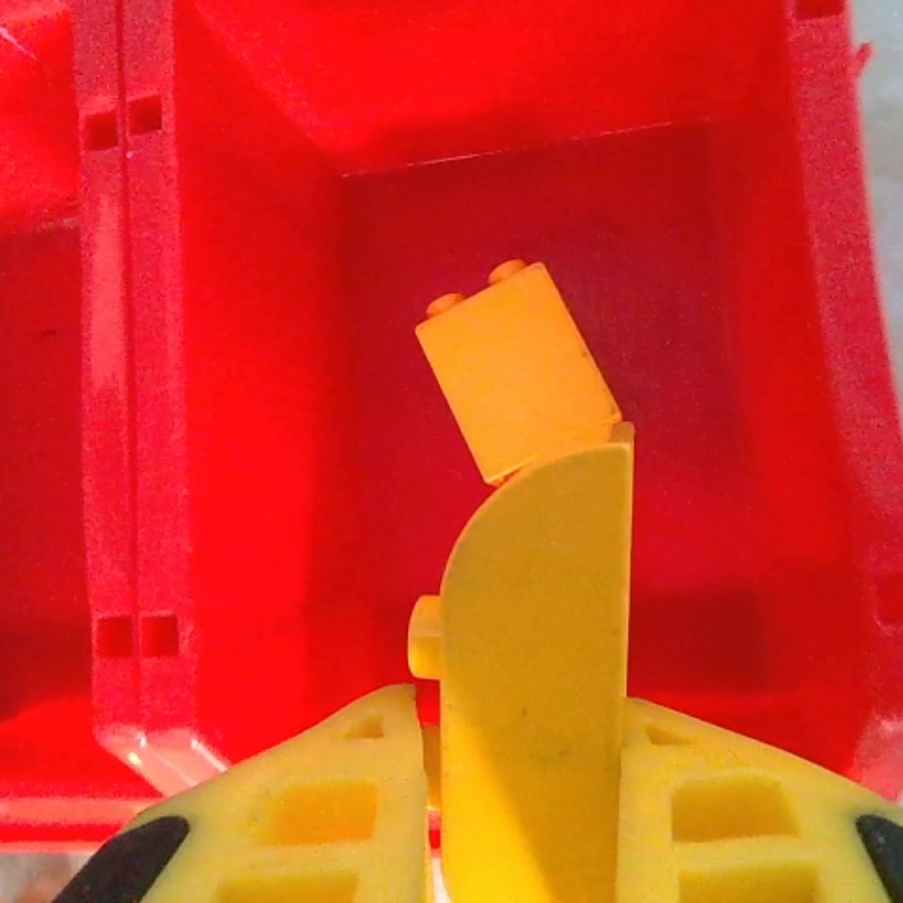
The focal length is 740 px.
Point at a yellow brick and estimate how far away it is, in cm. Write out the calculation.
Position in the image: (518, 386)
Edge pixels: (451, 411), (584, 344)
Size in the image = √((584 − 451)² + (411 − 344)²) = 149 px
Physical size ≈ 3.1 cm
Depth = focal length × physical size / size in the image = 740 × 3.1 / 149 = 15.4 cm
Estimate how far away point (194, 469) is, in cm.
12.3
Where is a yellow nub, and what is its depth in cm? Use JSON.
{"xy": [429, 640], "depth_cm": 7.8}
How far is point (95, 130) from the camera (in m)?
0.130
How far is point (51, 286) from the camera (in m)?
0.217
